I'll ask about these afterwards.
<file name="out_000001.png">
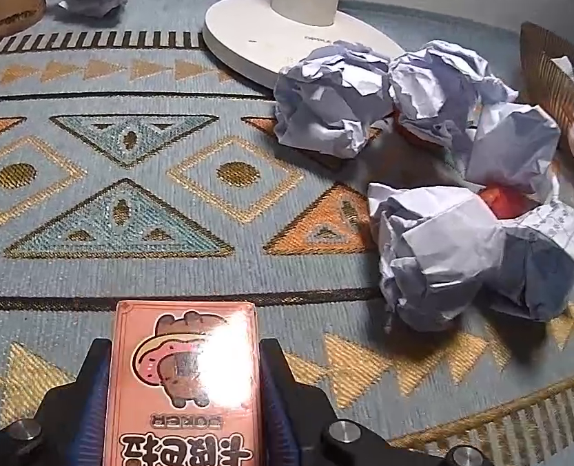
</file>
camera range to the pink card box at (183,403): 3.9 in
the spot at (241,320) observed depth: 4.6 in
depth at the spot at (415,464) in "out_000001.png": 3.0 in
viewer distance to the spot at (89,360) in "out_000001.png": 3.8 in
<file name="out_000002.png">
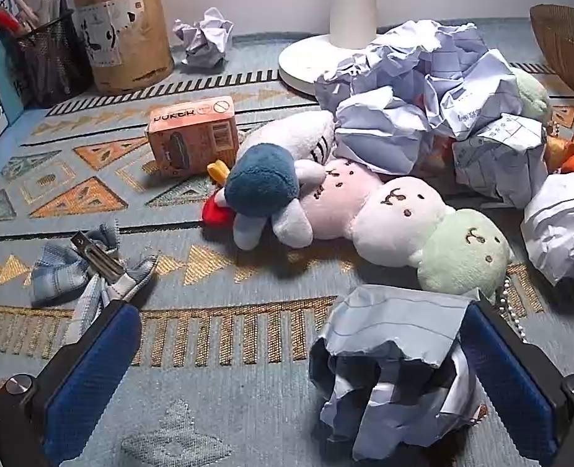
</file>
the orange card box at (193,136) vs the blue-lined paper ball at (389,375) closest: the blue-lined paper ball
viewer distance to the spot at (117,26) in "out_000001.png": 10.4 in
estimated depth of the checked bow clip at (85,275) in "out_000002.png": 7.3 in
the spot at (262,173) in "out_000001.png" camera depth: 7.7 in
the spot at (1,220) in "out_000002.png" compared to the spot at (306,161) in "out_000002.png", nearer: the spot at (306,161) in "out_000002.png"
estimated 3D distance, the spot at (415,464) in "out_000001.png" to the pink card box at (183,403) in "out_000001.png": 2.3 in
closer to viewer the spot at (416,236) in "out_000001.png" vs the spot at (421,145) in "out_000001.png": the spot at (416,236) in "out_000001.png"
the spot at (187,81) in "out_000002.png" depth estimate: 14.6 in
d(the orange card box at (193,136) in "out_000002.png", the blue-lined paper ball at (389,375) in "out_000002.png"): 7.3 in
